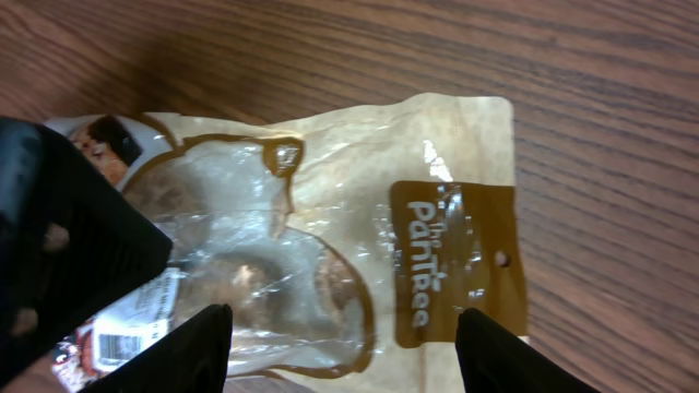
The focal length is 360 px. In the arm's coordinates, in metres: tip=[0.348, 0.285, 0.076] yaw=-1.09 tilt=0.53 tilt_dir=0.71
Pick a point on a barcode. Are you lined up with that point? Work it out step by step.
Barcode: pixel (120, 347)
Going straight down, the gripper lands at: (369, 280)
Offset right in the picture ≈ -0.112 m
Offset up in the picture ≈ -0.032 m
Picture right, in the arm's axes = (cos(yaw), sin(yaw)) = (cos(-1.09), sin(-1.09)) = (0.462, -0.887)
Picture up, in the arm's axes = (-sin(yaw), cos(yaw)) = (0.887, 0.462)
Move = offset right × picture right + offset up × picture up = -0.112 × (0.462, -0.887) + (-0.032) × (0.887, 0.462) = (-0.080, 0.085) m
New position = tip + move = (0.348, 0.285) + (-0.080, 0.085) = (0.268, 0.370) m
Distance to move = √((-0.080)² + 0.085²) = 0.117 m
Lined up (within 0.02 m)? 0.117 ≥ 0.02, so no
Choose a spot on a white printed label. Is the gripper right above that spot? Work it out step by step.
White printed label: pixel (132, 323)
Going straight down, the gripper lands at: (369, 280)
Offset right in the picture ≈ -0.106 m
Offset up in the picture ≈ -0.020 m
Picture right, in the arm's axes = (cos(yaw), sin(yaw)) = (cos(-1.09), sin(-1.09)) = (0.462, -0.887)
Picture up, in the arm's axes = (-sin(yaw), cos(yaw)) = (0.887, 0.462)
Move = offset right × picture right + offset up × picture up = -0.106 × (0.462, -0.887) + (-0.020) × (0.887, 0.462) = (-0.067, 0.085) m
New position = tip + move = (0.348, 0.285) + (-0.067, 0.085) = (0.281, 0.370) m
Distance to move = √((-0.067)² + 0.085²) = 0.108 m
Lined up (within 0.02 m)? 0.108 ≥ 0.02, so no
